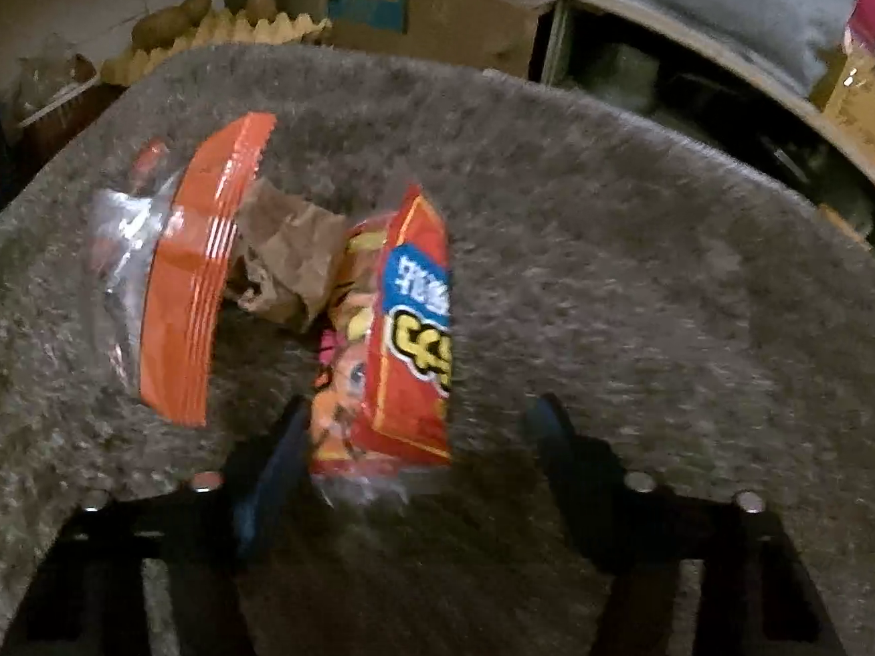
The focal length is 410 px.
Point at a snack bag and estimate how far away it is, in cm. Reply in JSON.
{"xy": [384, 358], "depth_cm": 10.7}
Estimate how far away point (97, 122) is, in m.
0.226
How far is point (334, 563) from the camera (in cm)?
9.5
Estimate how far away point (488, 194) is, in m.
0.191
